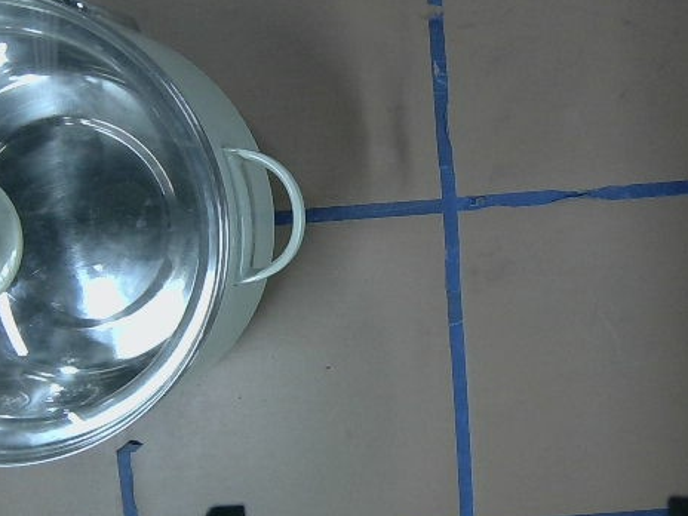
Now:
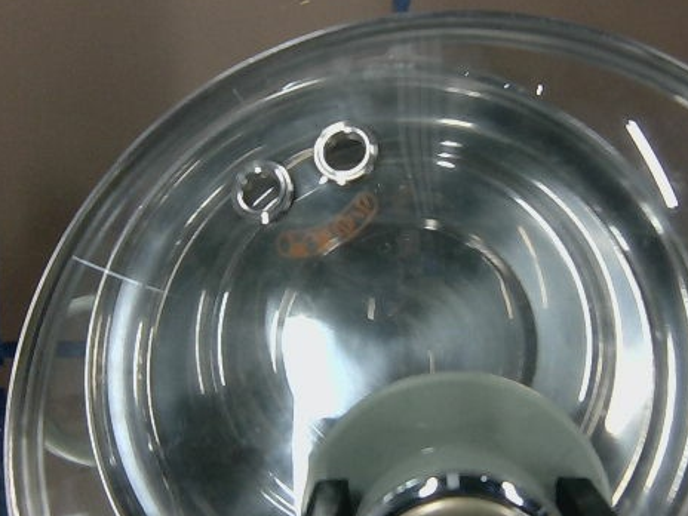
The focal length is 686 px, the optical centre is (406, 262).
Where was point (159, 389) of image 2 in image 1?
out of view
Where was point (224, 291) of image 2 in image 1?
out of view
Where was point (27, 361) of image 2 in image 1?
out of view
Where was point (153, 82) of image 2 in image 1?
out of view
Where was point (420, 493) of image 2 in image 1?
out of view
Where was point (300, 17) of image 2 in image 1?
out of view
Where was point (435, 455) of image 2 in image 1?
out of view
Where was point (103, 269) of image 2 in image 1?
out of view
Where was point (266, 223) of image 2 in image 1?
out of view
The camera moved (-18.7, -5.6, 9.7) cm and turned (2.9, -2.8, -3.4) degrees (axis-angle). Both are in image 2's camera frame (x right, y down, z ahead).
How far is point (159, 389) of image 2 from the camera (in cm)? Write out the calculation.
In image 1: out of view, so can't triangulate
Depth by eye ≈ 24.1 cm
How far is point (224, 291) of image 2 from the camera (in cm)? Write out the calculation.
In image 1: out of view, so can't triangulate
Depth by eye ≈ 25.4 cm
